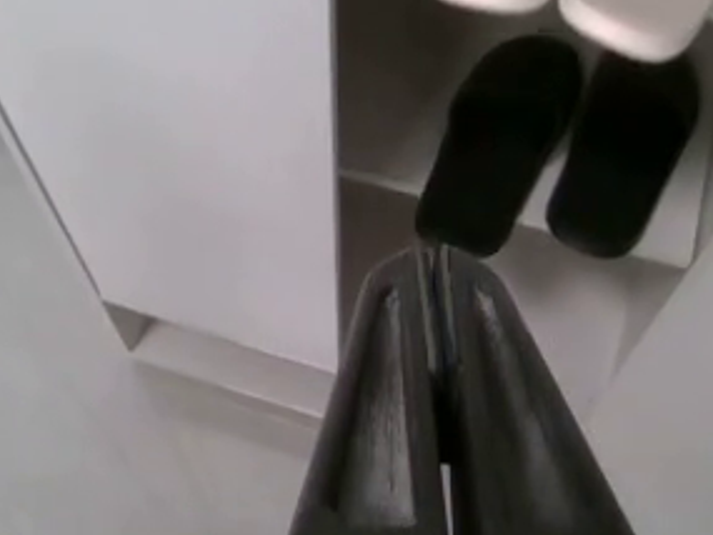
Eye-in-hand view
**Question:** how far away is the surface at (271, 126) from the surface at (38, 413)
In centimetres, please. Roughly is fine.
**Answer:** ~64cm

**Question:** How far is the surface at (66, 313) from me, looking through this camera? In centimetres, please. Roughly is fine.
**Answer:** ~112cm

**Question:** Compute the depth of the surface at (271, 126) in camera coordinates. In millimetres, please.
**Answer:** ~595mm

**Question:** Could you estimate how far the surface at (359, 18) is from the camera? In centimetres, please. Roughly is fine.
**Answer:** ~79cm

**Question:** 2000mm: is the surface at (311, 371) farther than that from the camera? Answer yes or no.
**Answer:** No

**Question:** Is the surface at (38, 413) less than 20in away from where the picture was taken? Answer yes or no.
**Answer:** No

